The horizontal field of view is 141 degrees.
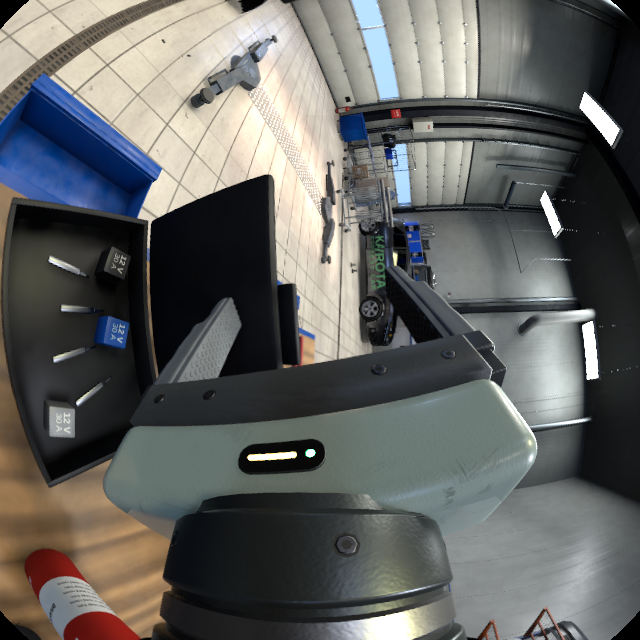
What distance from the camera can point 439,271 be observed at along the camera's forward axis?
900.0 centimetres

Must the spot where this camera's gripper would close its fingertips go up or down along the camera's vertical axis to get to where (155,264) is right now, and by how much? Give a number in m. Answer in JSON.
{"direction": "up", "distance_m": 0.041}

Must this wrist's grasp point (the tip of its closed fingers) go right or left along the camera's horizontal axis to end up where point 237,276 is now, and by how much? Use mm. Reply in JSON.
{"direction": "left", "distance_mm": 56}

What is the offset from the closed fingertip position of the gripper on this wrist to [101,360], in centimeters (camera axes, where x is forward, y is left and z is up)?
(2.1, 22.4, -5.9)

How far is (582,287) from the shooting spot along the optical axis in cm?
627.1

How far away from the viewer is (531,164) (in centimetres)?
598.7

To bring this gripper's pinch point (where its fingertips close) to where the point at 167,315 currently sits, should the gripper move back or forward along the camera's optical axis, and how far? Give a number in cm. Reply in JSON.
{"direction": "forward", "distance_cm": 4.2}

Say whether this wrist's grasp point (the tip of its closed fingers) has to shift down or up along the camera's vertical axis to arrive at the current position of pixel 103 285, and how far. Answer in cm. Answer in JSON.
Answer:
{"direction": "up", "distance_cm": 2.0}

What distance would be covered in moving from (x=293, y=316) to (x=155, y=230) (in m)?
0.19

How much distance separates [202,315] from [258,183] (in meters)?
0.12

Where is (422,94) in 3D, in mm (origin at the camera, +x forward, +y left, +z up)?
(4810, -2784, 6124)

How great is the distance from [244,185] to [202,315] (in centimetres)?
11.4

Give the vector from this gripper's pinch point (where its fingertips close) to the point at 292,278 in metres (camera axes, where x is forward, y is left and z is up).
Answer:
(2.735, 0.304, 0.454)

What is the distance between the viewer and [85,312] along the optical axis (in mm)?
186

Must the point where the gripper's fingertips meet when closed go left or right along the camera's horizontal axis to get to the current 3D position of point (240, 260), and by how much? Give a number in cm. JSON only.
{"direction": "left", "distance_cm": 5.3}

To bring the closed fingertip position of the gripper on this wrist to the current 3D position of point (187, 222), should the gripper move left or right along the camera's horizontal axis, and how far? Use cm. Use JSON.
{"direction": "left", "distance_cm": 11.5}

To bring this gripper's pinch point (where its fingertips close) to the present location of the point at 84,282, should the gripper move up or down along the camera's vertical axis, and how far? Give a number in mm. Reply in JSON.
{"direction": "up", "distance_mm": 22}

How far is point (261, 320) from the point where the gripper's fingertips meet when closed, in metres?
0.04

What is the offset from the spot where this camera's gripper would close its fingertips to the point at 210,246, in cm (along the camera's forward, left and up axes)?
(1.5, 8.4, 4.5)

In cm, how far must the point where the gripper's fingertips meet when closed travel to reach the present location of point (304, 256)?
320.4
